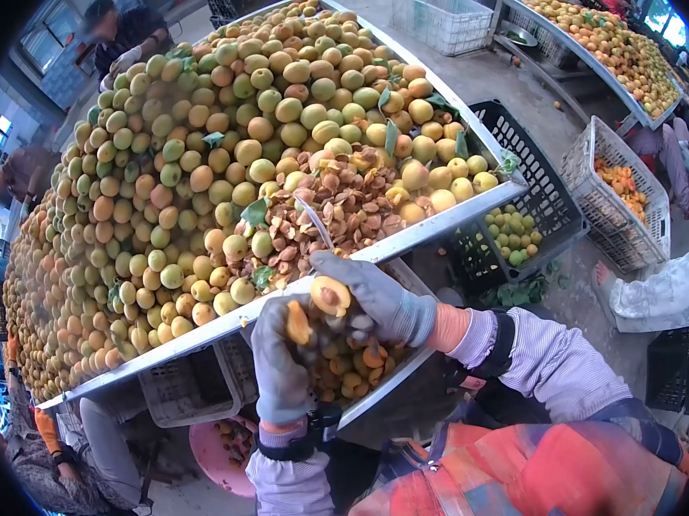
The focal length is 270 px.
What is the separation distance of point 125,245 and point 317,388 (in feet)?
1.75

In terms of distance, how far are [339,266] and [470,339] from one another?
6.07 inches

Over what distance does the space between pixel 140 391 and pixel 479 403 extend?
895mm

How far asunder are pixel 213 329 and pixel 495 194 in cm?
46.8

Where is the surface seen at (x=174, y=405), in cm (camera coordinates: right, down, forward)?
(-53.8, 46.0, 60.8)

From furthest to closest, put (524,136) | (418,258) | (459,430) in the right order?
(418,258) > (524,136) > (459,430)

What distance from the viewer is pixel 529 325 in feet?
0.77

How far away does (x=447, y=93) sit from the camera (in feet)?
1.30

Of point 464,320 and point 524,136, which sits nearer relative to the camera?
point 464,320

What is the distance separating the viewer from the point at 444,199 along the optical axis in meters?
0.37

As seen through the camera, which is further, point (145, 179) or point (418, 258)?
point (418, 258)

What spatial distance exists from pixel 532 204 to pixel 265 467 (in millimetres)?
940

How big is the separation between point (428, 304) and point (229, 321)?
0.28 metres

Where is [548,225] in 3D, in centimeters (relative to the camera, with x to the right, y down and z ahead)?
(64.7, -10.4, 65.5)

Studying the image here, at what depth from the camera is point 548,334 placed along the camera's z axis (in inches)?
8.70

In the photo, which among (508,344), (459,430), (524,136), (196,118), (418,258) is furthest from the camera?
(418,258)

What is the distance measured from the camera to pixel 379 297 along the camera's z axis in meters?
0.24

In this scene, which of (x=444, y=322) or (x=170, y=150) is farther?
(x=170, y=150)

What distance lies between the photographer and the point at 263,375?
235 mm

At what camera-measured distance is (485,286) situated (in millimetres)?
757

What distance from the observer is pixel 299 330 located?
25.2 centimetres

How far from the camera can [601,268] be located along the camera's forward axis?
72.3cm

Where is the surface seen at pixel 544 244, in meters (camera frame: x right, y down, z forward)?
(0.636, -0.043, 0.671)
